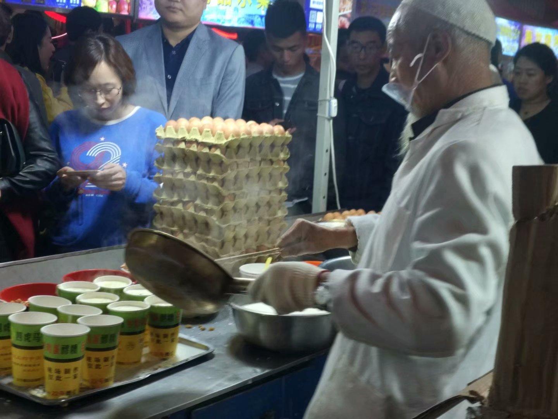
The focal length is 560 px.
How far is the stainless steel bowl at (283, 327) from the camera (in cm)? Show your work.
Edges: (232, 316), (334, 336)
Actual size ~ 31.1 cm
Size in the image = sqrt((334 - 232)**2 + (336 - 316)**2) = 104 px
Depth = focal length * actual size / size in the image = 560 * 31.1 / 104 = 167.5 cm
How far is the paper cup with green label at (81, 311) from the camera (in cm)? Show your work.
Edges: (57, 311), (102, 311)
Actual size ~ 11.7 cm
Size in the image = 102 - 57 = 45 px
Depth = focal length * actual size / size in the image = 560 * 11.7 / 45 = 145.6 cm
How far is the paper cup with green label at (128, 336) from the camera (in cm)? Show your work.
Edges: (128, 300), (128, 364)
Actual size ~ 17.0 cm
Size in the image = 364 - 300 = 64 px
Depth = focal length * actual size / size in the image = 560 * 17.0 / 64 = 148.8 cm
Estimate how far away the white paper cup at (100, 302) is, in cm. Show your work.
Edges: (76, 301), (119, 297)
Actual size ~ 12.2 cm
Size in the image = sqrt((119 - 76)**2 + (301 - 297)**2) = 43 px
Depth = focal length * actual size / size in the image = 560 * 12.2 / 43 = 158.9 cm
